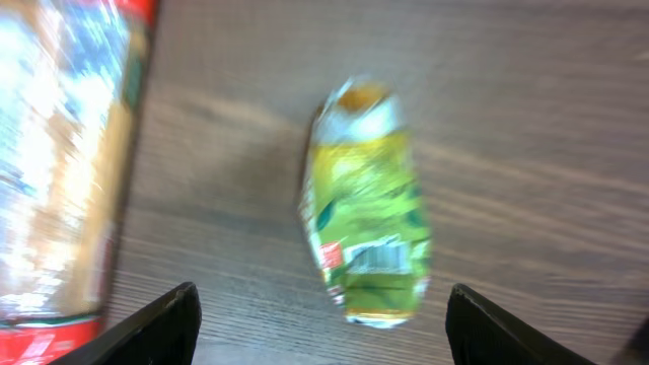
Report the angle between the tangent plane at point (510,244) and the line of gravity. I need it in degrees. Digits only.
90

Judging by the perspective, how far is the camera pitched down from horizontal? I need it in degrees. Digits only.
84

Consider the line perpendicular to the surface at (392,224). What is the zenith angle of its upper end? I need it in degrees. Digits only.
12

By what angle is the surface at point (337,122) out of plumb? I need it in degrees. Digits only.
45

